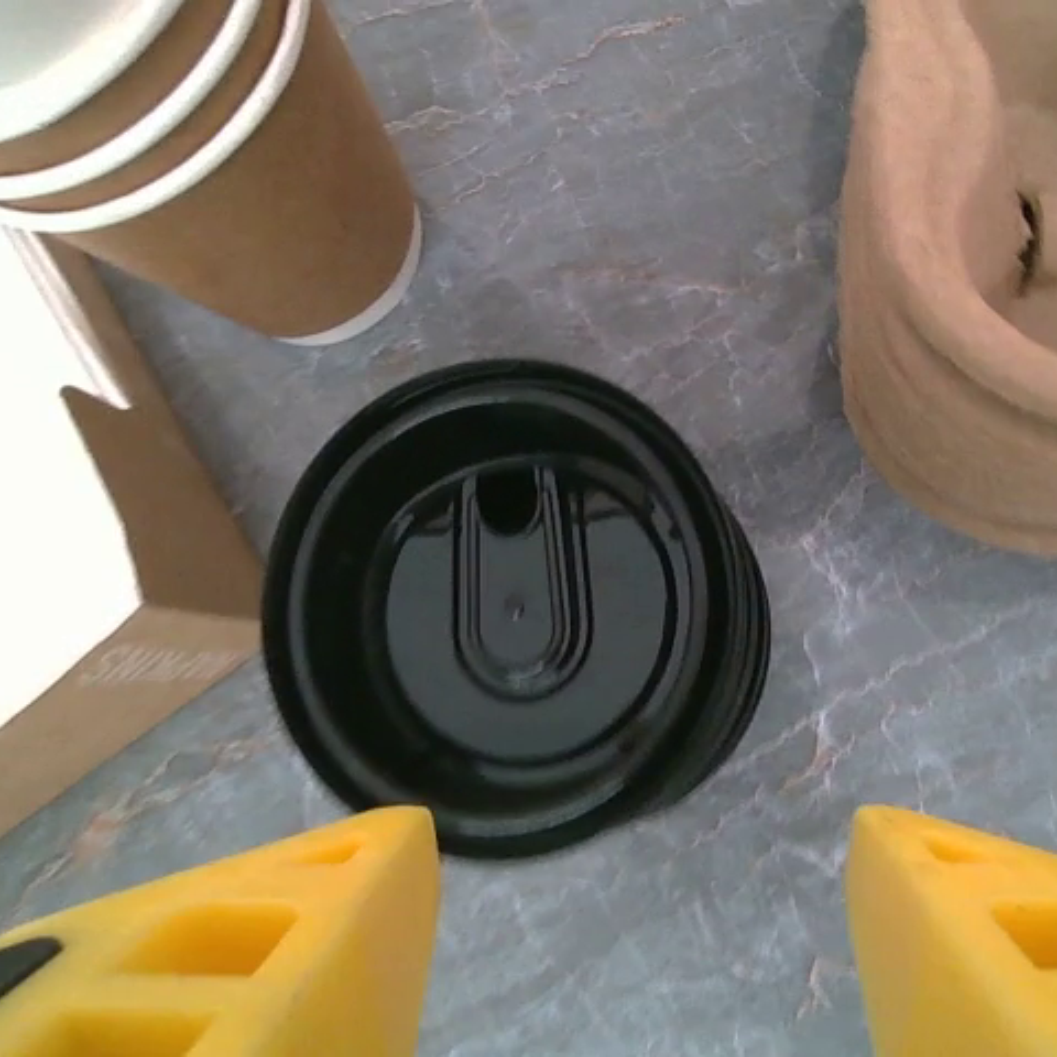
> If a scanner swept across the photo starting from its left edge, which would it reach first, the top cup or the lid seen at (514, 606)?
the top cup
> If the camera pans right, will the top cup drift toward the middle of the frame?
no
